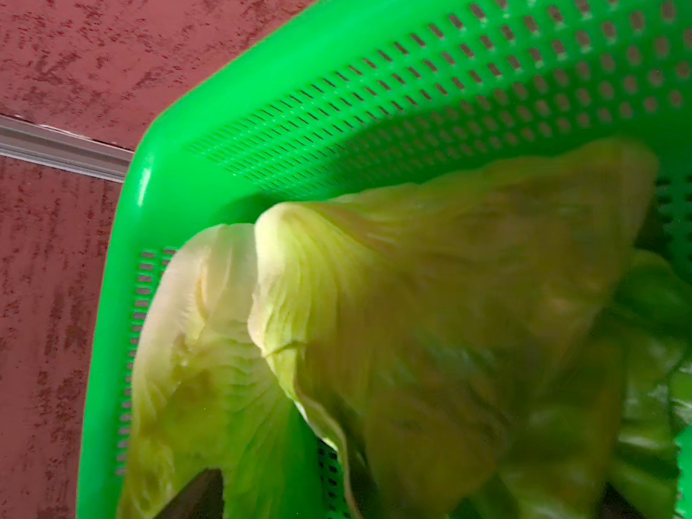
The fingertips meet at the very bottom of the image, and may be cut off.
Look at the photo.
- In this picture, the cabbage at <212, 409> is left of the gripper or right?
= left
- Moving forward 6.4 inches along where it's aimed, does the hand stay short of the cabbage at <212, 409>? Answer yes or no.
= no
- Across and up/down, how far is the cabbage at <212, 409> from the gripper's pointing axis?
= left: 3.0 inches, then down: 2.1 inches
